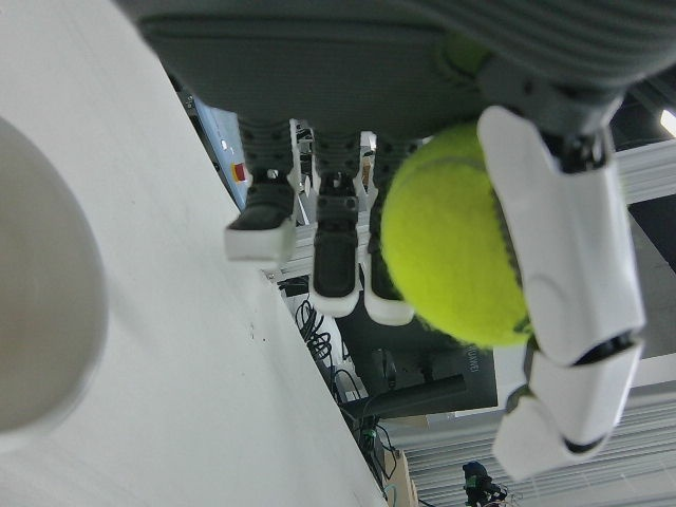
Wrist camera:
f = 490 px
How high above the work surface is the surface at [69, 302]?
3.1 in

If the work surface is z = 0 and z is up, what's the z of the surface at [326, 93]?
7.4 in

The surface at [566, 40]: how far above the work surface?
8.7 in

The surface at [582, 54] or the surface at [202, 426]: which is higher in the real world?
The surface at [582, 54]

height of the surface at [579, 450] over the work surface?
8.7 in

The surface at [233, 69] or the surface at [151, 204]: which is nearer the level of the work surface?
The surface at [151, 204]

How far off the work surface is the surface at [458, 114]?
8.4 in

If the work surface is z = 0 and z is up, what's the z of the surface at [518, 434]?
8.3 in

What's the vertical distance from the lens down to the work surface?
7.7 in

